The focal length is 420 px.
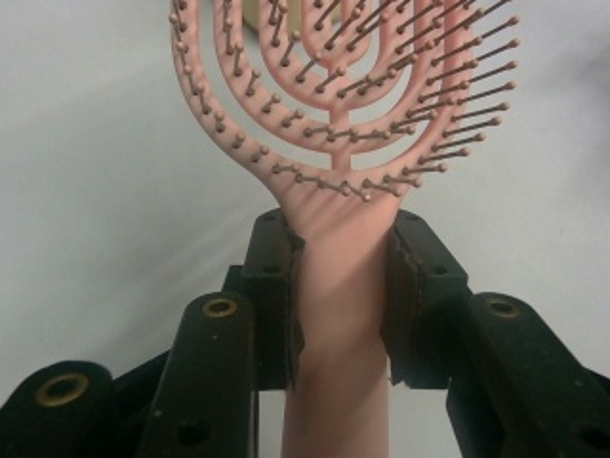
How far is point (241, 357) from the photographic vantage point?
0.060 metres

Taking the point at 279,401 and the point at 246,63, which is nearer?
the point at 246,63

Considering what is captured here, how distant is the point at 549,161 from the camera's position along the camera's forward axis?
257mm

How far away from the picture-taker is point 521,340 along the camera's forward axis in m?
0.063

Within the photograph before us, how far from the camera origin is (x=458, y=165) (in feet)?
0.789

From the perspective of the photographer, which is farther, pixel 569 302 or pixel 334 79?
pixel 569 302

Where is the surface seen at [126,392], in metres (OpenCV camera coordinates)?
(-0.027, 0.025, 0.063)

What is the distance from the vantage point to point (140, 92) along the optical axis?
0.724 ft

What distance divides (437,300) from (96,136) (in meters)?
0.190

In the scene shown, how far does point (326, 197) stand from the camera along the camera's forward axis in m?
0.089

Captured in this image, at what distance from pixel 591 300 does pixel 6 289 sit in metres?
0.272

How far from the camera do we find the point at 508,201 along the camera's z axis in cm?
23.5

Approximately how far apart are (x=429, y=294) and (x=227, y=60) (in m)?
0.059

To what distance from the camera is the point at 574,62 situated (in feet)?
1.025

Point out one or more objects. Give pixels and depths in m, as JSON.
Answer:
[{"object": "handle", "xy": [342, 287], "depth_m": 0.092}]

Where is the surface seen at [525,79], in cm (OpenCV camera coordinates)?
(15.4, -10.5, 29.1)

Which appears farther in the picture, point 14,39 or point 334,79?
point 14,39

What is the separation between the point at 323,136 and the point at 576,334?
189mm
